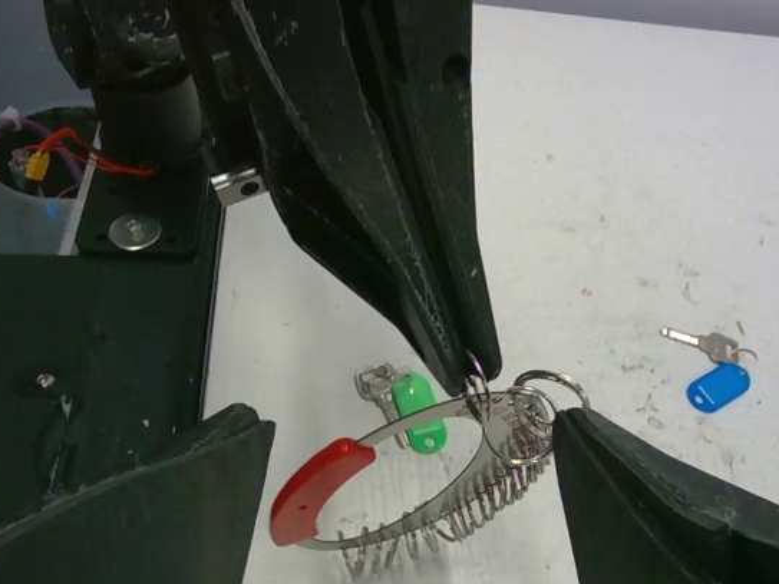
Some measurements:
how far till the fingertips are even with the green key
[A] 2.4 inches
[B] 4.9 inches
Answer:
B
